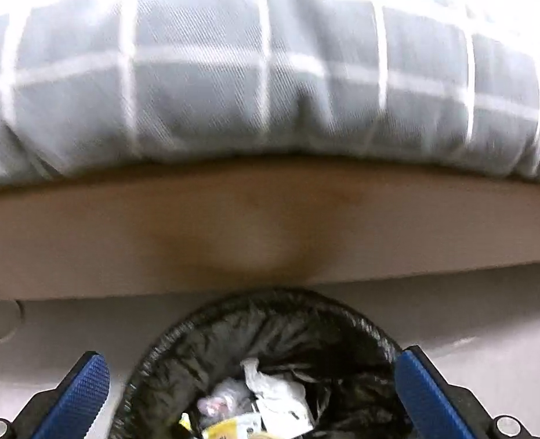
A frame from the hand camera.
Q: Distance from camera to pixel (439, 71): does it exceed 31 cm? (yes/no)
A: No
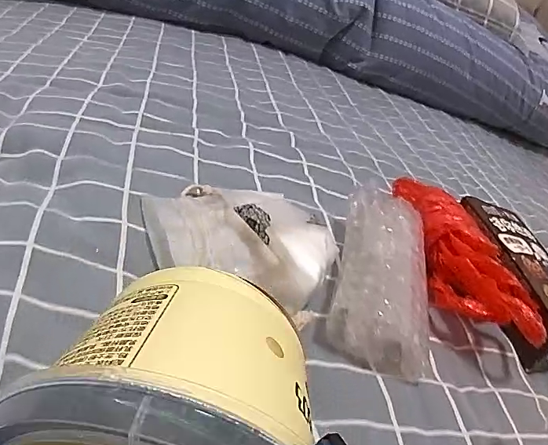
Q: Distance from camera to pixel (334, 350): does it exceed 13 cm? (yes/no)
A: Yes
